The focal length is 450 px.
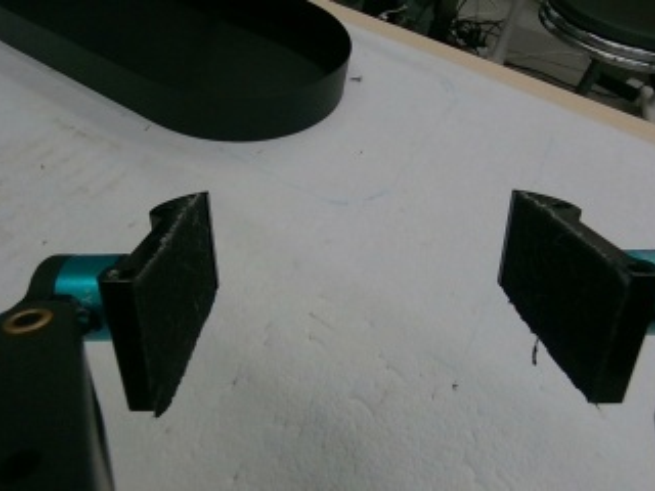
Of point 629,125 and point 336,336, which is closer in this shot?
point 336,336

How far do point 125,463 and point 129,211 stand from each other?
11.7 cm

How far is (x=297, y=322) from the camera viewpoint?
18.9 cm

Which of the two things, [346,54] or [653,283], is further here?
[346,54]

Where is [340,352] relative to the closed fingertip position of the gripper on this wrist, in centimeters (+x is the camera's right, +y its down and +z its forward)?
(-0.2, 3.7, 6.9)

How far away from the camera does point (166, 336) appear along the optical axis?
8.3cm

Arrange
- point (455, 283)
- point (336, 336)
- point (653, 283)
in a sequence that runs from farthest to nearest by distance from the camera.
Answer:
point (455, 283)
point (336, 336)
point (653, 283)

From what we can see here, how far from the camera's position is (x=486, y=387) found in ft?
0.59

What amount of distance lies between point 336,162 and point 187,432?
165 mm

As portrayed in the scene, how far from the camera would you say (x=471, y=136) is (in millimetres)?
297

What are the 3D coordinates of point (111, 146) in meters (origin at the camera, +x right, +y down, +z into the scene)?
(-0.120, -0.055, 0.245)

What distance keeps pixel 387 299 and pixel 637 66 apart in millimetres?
880

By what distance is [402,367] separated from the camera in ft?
0.59

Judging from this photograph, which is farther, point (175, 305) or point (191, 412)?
point (191, 412)

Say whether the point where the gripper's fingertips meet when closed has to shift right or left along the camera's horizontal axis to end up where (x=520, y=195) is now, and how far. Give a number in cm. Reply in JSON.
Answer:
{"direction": "right", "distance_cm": 3.9}

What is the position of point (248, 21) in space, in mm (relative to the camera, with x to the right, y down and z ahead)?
(-64, -183, 360)

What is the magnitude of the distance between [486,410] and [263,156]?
173mm

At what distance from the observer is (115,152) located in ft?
0.80

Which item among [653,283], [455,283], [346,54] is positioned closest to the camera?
[653,283]

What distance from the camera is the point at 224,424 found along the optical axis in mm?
158

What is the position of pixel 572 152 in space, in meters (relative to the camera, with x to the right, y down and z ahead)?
(0.164, -0.062, 0.298)

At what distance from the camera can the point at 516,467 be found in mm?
161

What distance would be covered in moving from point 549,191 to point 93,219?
25.3 cm

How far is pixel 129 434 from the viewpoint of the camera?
0.15 metres

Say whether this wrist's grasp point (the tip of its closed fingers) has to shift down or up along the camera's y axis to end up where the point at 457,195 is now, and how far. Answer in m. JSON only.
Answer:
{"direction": "up", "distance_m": 0.035}

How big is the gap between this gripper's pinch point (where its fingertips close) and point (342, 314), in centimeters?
8.5

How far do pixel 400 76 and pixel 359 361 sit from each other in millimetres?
238
